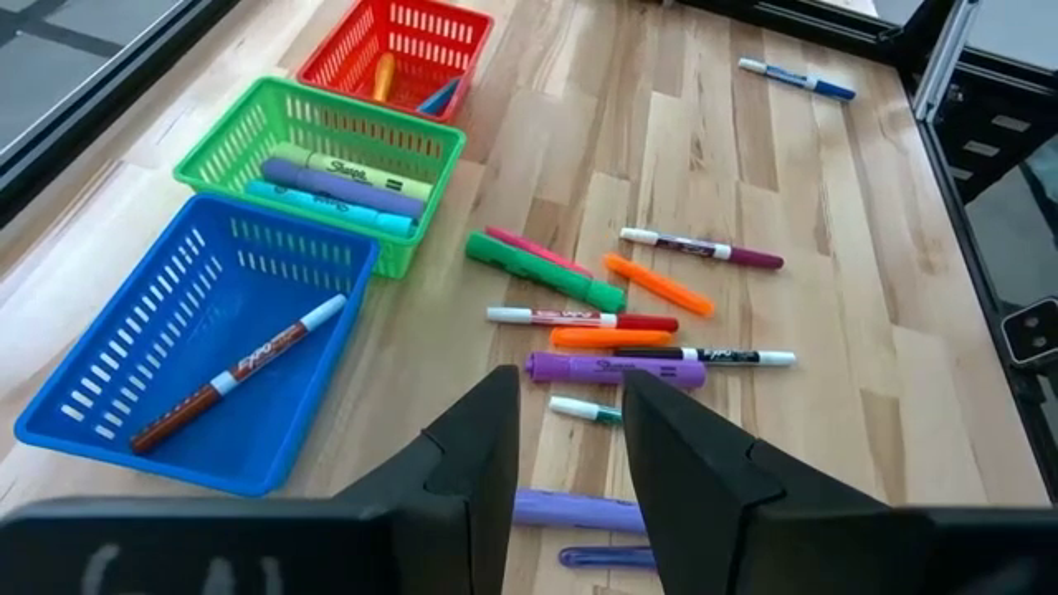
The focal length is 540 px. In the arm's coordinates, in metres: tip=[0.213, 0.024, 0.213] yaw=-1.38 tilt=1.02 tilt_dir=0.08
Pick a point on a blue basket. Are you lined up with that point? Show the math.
Blue basket: pixel (243, 265)
Where the gripper would land if it went straight down: (482, 592)
Offset right in the image ≈ -0.169 m
Offset up in the image ≈ 0.179 m
Image right, in the arm's axes = (cos(yaw), sin(yaw)) = (cos(-1.38), sin(-1.38)) = (0.190, -0.982)
Image up, in the arm's axes = (-sin(yaw), cos(yaw)) = (0.982, 0.190)
Move = offset right × image right + offset up × image up = -0.169 × (0.190, -0.982) + 0.179 × (0.982, 0.190) = (0.144, 0.200) m
Goal = tip + move = (0.213, 0.024) + (0.144, 0.200) = (0.357, 0.224) m
Length of the move = √(0.144² + 0.200²) = 0.246 m
Lined up (within 0.02 m)? 0.246 ≥ 0.02, so no
